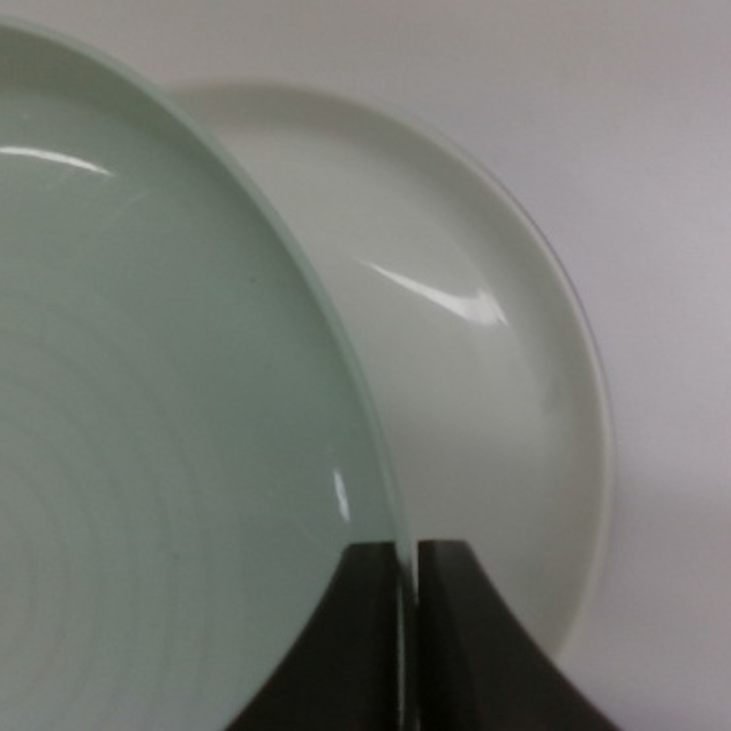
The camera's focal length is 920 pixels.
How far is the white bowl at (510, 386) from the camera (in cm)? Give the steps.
Physical size ~ 13.4 cm
Edge pixels: (317, 91), (590, 586)
Size in the image = sqrt((590 - 317)**2 + (586 - 91)**2) = 565 px
Distance = focal length * physical size / size in the image = 920 * 13.4 / 565 = 21.8 cm
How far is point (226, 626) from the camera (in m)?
0.17
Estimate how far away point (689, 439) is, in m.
0.21
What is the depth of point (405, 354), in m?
0.23
